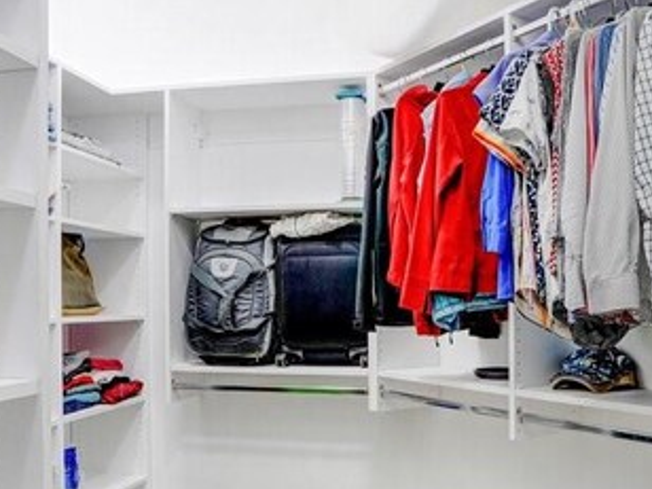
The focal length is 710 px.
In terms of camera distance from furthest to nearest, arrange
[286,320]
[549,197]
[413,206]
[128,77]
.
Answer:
[128,77], [286,320], [413,206], [549,197]

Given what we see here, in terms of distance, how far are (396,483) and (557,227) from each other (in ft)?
4.68

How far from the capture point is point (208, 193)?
2.82 m

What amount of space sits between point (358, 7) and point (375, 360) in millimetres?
1139

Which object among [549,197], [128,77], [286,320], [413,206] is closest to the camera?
[549,197]

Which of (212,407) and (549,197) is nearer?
(549,197)

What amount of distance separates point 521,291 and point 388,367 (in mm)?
854

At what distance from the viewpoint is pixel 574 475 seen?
6.36 feet

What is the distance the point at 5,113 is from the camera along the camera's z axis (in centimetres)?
125

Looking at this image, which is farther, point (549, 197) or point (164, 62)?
point (164, 62)

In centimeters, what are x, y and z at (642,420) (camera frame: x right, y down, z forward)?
(69, 38, 149)

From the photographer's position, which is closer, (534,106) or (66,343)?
(534,106)

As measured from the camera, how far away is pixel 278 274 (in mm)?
2496

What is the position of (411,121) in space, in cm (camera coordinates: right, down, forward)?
(25, -34, 202)

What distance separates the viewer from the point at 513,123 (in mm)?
1566

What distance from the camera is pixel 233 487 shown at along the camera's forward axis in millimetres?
2706

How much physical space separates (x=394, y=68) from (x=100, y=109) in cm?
120

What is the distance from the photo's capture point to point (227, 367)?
2.51 metres

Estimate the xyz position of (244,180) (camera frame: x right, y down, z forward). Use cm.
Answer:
(-31, -24, 278)

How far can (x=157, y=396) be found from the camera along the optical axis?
110 inches

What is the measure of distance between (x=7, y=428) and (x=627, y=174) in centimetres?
121

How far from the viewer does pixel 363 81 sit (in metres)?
2.44

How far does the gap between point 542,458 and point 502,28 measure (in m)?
1.23
